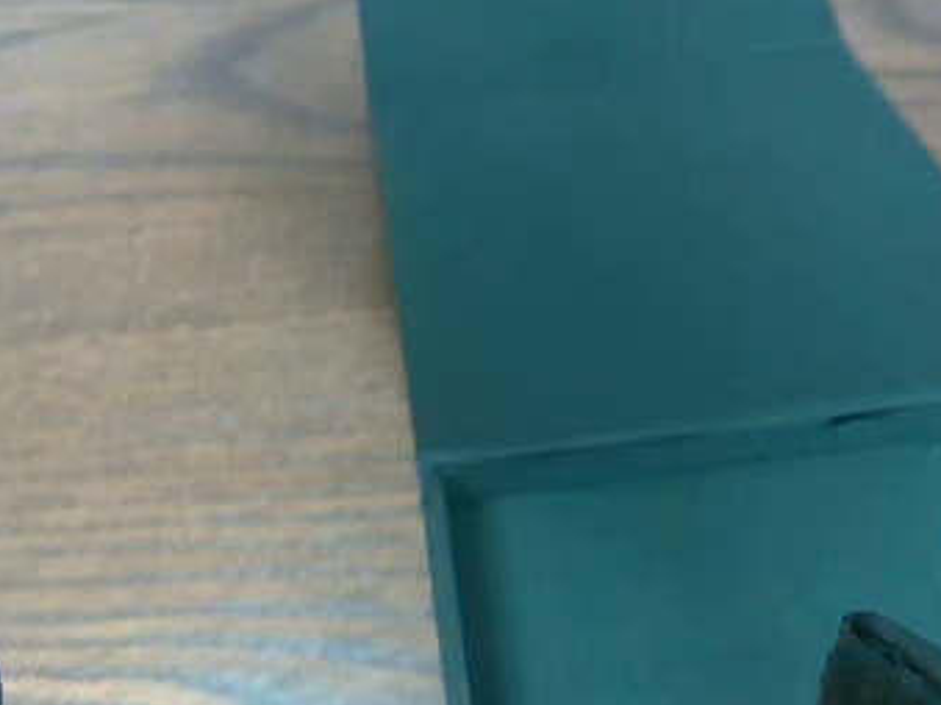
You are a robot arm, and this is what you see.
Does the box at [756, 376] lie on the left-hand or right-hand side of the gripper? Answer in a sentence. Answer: In this image, the box sits on the gripper's right.
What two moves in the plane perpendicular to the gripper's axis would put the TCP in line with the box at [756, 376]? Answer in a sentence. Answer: The alignment correction needed for the box at [756, 376] in the gripper frame is 0.105 metres to the right and 0.054 metres down.
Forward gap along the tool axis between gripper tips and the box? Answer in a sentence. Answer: The fingertips would come level with the box after a forward move of 0.163 metres.
